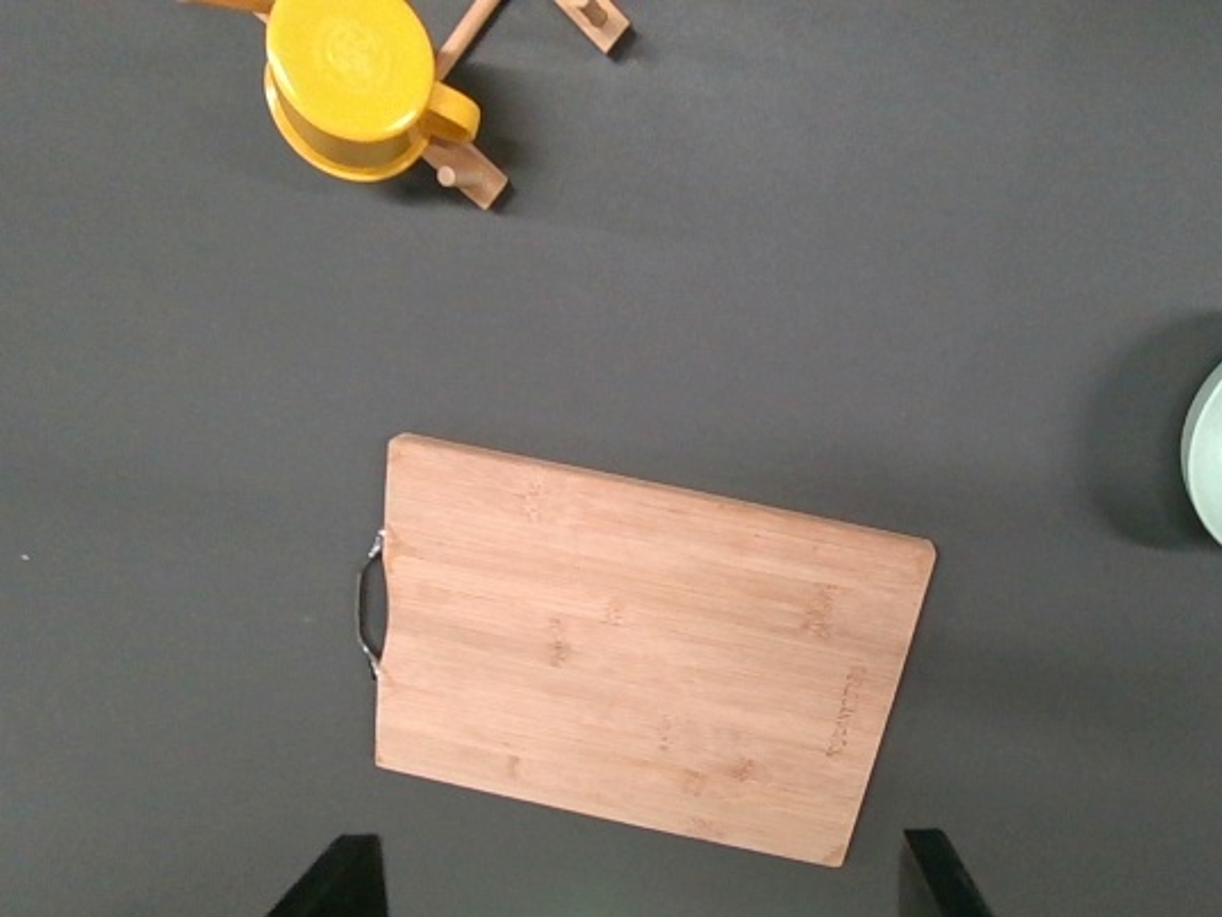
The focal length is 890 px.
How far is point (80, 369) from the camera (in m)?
0.543
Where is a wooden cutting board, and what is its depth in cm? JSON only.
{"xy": [661, 658], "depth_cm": 55.9}
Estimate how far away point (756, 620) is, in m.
0.543
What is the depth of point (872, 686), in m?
0.551
